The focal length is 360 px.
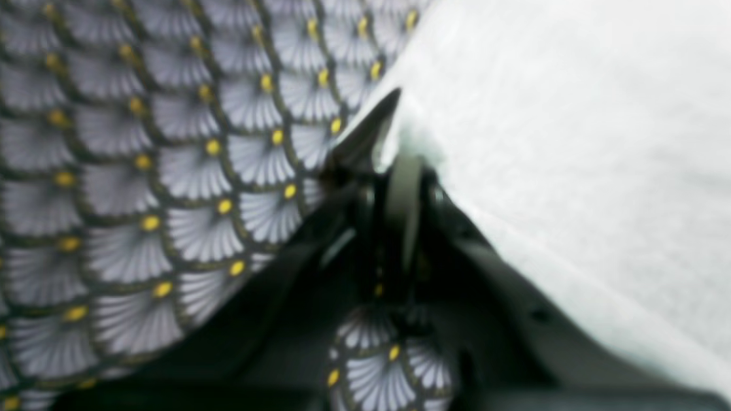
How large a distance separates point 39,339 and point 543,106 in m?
0.24

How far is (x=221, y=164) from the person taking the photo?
15.9cm

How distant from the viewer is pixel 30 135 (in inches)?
5.82

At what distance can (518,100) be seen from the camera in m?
0.19

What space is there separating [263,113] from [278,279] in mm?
115

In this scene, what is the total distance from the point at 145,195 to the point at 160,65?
2.37 inches

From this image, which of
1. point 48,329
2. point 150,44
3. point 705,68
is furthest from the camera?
point 705,68

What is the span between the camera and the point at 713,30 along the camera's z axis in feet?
0.72

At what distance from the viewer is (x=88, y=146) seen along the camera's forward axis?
15.1 centimetres

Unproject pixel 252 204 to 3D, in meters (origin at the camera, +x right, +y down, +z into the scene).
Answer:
(-0.048, -0.001, 0.157)

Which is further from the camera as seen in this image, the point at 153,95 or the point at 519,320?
the point at 153,95

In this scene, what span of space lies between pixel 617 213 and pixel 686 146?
0.07 m

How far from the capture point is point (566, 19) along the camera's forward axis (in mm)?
206

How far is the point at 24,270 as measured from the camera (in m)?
0.14

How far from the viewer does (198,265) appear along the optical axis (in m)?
0.15

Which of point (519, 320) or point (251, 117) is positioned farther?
point (251, 117)

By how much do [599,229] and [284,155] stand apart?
16.3 cm

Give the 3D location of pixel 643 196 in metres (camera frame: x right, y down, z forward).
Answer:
(0.153, -0.005, 0.184)

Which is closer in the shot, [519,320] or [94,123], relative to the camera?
[519,320]

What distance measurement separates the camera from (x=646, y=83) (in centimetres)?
20.2

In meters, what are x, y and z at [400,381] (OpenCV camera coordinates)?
(0.016, 0.077, 0.154)

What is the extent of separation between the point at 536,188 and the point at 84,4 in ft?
0.75

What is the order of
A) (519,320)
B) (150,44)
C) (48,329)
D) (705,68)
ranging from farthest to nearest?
(705,68) > (150,44) > (48,329) > (519,320)
